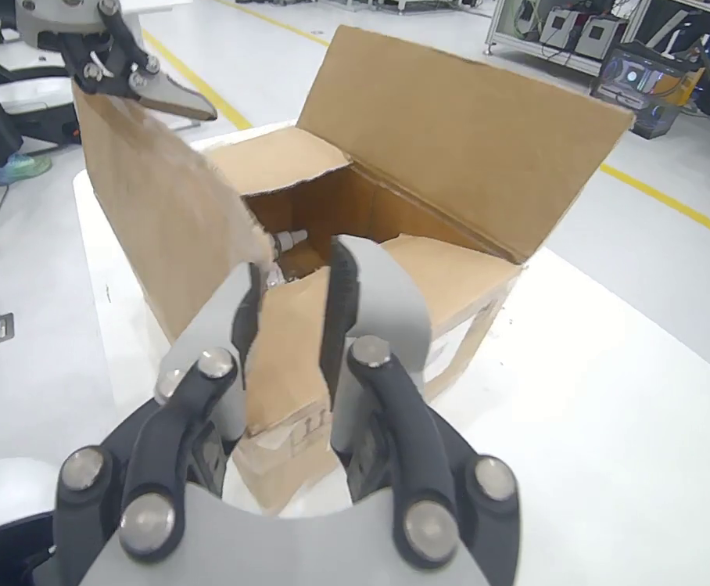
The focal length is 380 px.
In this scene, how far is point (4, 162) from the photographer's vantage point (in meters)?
1.42

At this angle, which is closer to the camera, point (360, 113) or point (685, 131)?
point (360, 113)

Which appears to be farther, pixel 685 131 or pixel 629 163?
pixel 685 131

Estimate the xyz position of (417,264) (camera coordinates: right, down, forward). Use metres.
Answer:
(0.045, -0.022, 0.288)

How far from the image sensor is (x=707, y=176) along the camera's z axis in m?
2.05

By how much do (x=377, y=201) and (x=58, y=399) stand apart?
106.0 centimetres

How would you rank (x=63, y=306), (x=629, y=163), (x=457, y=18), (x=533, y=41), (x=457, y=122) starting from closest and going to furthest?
(x=457, y=122), (x=63, y=306), (x=629, y=163), (x=533, y=41), (x=457, y=18)

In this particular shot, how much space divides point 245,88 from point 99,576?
2898 mm

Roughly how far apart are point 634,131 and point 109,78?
115.96 inches

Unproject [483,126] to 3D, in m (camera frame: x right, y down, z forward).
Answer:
(0.100, -0.131, 0.298)

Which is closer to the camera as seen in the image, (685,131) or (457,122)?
(457,122)

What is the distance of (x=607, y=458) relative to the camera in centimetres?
37.5

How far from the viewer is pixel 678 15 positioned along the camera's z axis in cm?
217.1

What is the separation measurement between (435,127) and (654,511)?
1.254ft

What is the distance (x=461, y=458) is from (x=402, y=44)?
1.250ft

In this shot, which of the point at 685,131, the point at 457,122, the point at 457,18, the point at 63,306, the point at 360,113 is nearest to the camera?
the point at 457,122

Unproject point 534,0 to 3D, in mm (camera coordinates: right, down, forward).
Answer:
(1408, -2263, 2836)

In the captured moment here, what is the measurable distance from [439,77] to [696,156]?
2714 mm

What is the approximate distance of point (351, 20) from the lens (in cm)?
369.9

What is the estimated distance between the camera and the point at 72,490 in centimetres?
5.9

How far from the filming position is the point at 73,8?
0.16 m

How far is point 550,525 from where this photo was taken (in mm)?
332

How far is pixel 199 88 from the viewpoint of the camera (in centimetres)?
239.6
